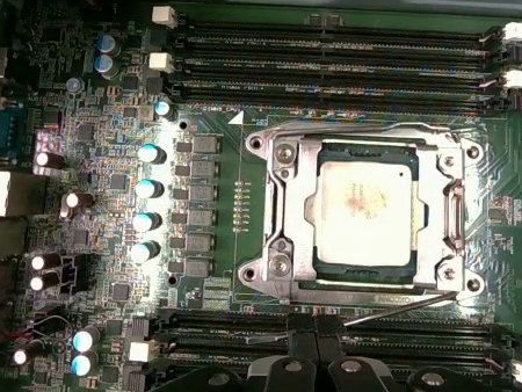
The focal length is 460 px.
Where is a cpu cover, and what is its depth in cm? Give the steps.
Pixel: (285, 216)
Edge pixels: (264, 212), (465, 215)
Size in the image = √((465 − 264)² + (215 − 212)²) = 201 px
True size ≈ 8.4 cm
Distance = focal length × true size / size in the image = 460 × 8.4 / 201 = 19.2 cm
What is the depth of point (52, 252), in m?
0.194
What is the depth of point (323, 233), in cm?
18.8
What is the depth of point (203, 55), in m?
0.201
